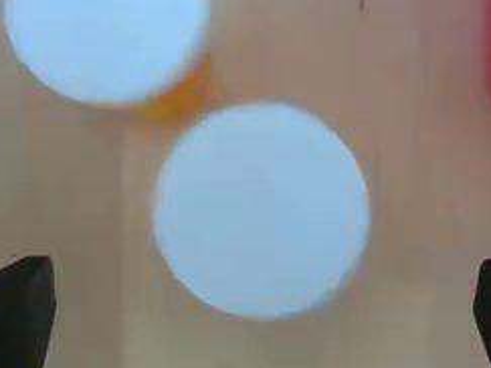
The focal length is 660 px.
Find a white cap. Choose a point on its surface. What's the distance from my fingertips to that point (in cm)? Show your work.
Where the fingertips would meet: at (244, 288), depth ~ 11.0 cm
White cap: at (261, 201), depth ~ 13.6 cm
Ahead = object depth - fingertip depth = 13.6 - 11.0 = 2.6 cm
Right of the fingertips ~ 0.6 cm
Down from the fingertips ~ -1.3 cm
Distance = sqrt(ahead**2 + right**2 + down**2) = sqrt(2.6**2 + 0.6**2 + (-1.3)**2) = 3.0 cm
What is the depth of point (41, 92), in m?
0.21
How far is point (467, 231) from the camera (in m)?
0.20
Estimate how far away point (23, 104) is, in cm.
20.9
